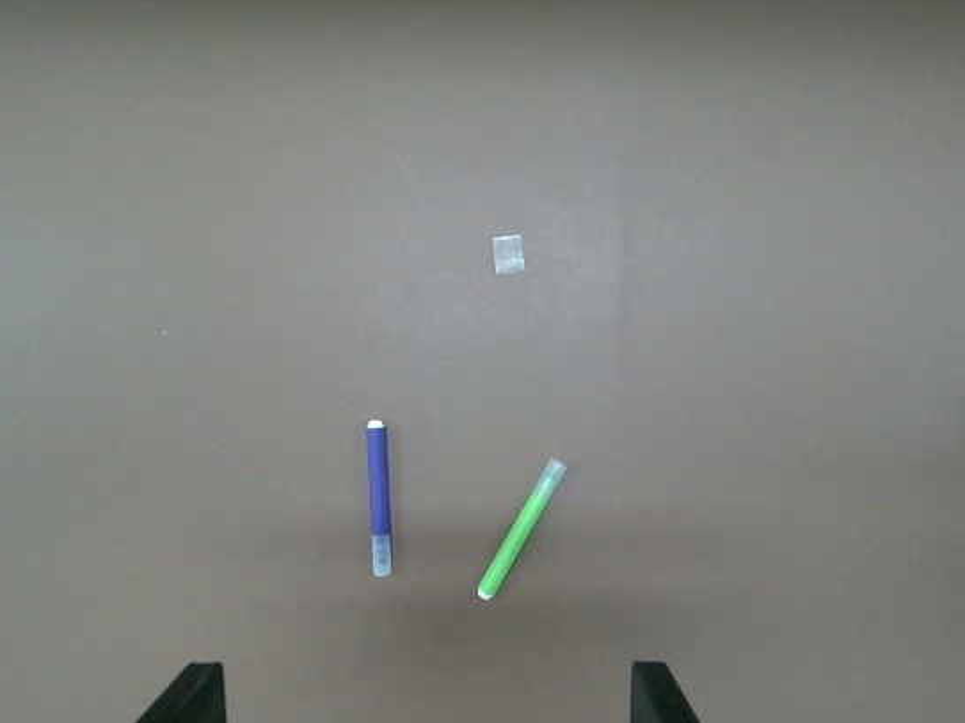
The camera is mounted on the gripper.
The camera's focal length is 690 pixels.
- axial distance tip to the light green pen: 0.40 meters
- the light green pen lateral offset: 0.06 meters right
